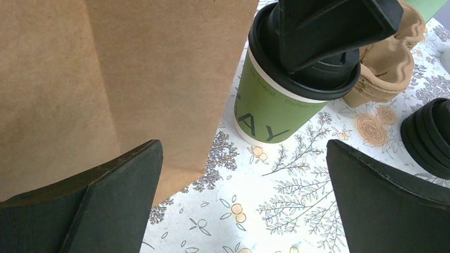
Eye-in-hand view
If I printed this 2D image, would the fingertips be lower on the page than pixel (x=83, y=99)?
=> Yes
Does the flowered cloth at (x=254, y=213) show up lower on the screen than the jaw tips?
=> Yes
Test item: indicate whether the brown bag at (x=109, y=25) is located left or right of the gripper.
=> Left
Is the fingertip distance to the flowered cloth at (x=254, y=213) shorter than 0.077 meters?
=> No
